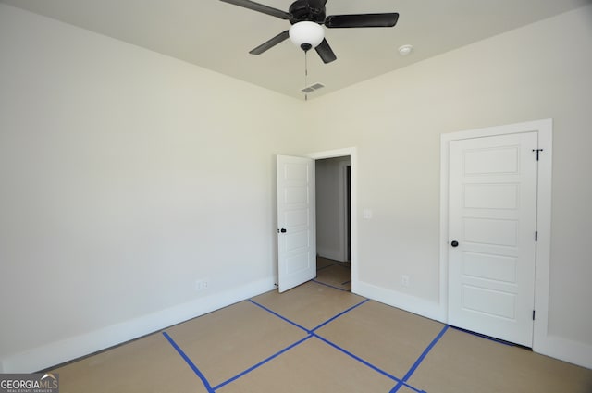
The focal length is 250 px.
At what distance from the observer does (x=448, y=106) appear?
2.90 meters

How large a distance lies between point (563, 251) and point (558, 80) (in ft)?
5.18

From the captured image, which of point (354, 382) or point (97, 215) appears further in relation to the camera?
point (97, 215)

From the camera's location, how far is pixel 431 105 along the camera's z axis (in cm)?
302

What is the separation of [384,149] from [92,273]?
3704 millimetres

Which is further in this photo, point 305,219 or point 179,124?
point 305,219

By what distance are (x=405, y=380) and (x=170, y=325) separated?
8.41ft

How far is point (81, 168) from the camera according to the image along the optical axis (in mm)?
2416

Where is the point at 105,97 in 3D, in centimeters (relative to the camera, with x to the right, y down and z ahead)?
(-196, -102, 253)

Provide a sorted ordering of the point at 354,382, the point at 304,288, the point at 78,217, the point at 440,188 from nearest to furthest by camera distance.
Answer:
the point at 354,382, the point at 78,217, the point at 440,188, the point at 304,288

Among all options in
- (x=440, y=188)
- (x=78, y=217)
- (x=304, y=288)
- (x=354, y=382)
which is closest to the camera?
(x=354, y=382)

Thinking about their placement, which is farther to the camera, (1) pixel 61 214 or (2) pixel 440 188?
(2) pixel 440 188

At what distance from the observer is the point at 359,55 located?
2.93 m

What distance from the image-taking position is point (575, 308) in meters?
2.22

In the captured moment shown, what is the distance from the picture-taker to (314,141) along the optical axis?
4.39 metres

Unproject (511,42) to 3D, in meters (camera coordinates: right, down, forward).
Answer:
(2.17, -1.55, 2.48)

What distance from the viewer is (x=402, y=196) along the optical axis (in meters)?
3.29

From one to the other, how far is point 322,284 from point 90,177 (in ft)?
11.4

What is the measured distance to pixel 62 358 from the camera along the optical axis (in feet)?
7.52

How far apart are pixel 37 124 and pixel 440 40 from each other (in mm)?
4028

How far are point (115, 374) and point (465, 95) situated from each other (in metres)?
4.46

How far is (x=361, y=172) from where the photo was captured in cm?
371

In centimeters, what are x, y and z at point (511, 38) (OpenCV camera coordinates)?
(217, -159, 248)
